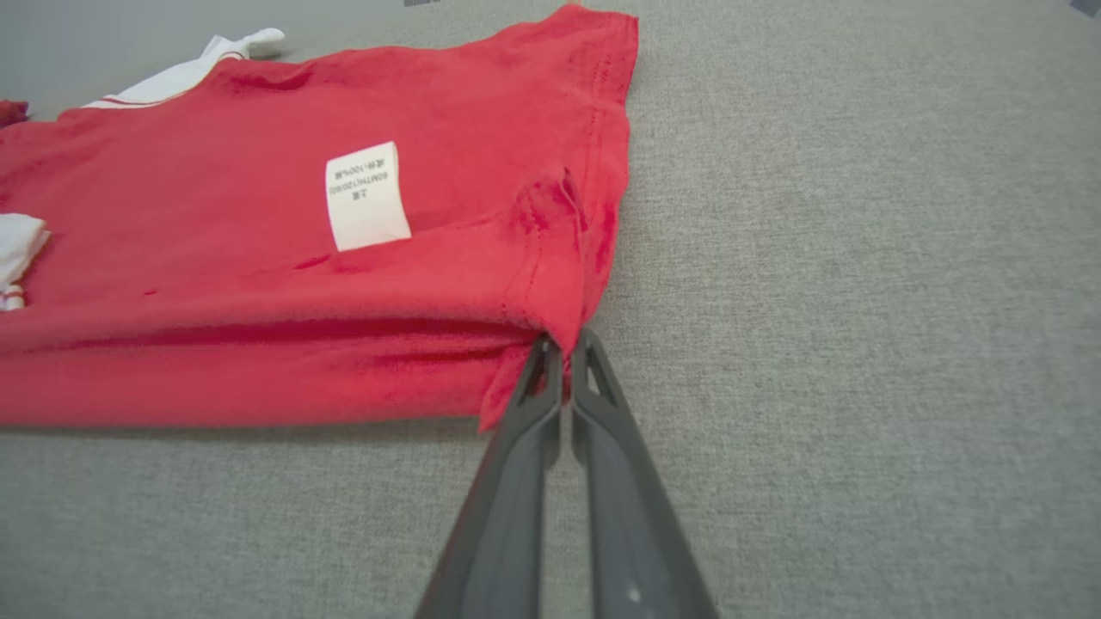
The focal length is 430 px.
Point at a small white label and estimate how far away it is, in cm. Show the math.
Pixel: (368, 222)
Endpoints: (357, 151), (373, 244)
Apparent size = √((373 - 357)² + (244 - 151)²) = 94 px
Physical size ≈ 3.2 cm
Distance = focal length × physical size / apparent size = 430 × 3.2 / 94 = 14.6 cm
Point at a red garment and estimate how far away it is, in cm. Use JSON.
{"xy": [204, 321], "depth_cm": 14.1}
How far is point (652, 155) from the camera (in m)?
0.184
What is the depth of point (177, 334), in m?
0.152
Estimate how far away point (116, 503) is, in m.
0.146
